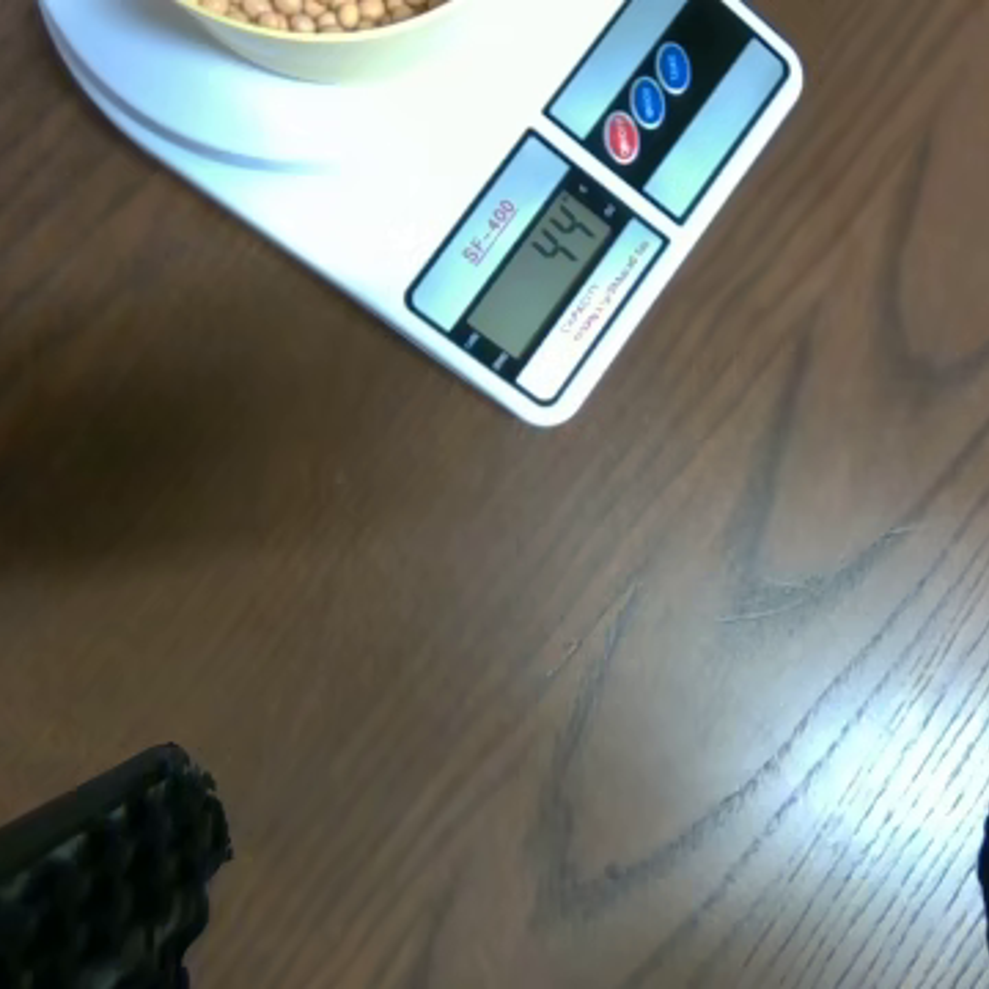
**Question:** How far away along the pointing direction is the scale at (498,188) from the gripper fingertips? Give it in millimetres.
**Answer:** 214 millimetres.

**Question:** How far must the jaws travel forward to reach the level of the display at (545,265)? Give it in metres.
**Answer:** 0.208 metres.

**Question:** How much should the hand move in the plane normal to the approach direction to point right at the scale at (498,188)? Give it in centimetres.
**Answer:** 3.4 centimetres left and 3.7 centimetres up.

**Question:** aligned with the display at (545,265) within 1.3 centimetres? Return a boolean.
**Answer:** False

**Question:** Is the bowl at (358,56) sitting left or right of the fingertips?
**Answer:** Left.

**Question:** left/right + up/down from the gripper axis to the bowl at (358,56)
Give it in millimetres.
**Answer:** 63 millimetres left and 73 millimetres up.

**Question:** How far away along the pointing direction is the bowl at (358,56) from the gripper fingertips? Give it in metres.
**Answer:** 0.177 metres.

